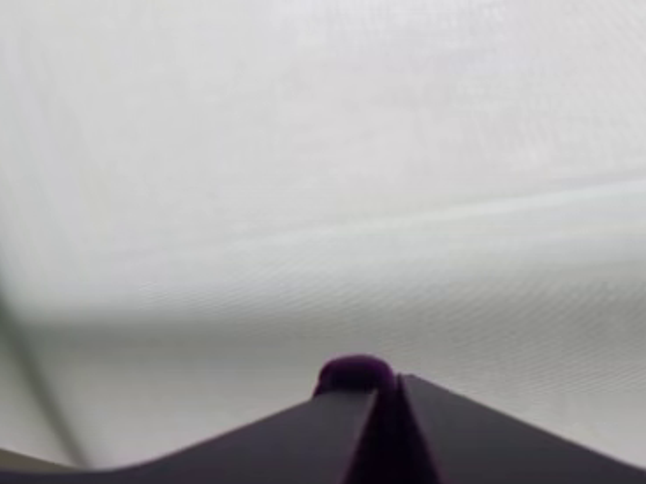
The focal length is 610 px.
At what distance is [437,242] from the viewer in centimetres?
43.3

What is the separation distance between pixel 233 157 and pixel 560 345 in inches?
11.48

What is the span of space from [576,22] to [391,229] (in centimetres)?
19.8

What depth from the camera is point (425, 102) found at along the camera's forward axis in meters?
0.397

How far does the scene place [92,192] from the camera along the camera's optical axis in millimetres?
547

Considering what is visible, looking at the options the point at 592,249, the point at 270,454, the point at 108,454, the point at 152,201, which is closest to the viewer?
the point at 270,454

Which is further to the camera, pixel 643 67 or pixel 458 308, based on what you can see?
pixel 458 308

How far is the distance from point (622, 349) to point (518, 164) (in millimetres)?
163

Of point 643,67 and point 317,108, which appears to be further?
point 317,108

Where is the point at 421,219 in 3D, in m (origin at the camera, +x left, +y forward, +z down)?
(-0.071, 0.431, -0.016)

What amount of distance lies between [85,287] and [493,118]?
444 millimetres

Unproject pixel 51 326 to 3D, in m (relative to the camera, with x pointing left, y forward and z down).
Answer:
(0.319, 0.654, 0.098)

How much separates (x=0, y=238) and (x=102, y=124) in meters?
0.237

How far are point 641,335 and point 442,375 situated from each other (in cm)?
16.2

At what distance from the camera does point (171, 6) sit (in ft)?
1.443

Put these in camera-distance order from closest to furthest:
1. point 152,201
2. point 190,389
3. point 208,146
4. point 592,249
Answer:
point 592,249
point 208,146
point 152,201
point 190,389

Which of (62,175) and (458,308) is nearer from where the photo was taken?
(458,308)

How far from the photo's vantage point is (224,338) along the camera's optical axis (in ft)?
1.803

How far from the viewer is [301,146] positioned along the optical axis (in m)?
0.445

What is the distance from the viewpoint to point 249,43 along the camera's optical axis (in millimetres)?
428

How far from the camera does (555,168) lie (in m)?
0.380

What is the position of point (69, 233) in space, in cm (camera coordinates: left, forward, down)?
(26.0, 58.1, -0.8)

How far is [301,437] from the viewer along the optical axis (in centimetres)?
7.0
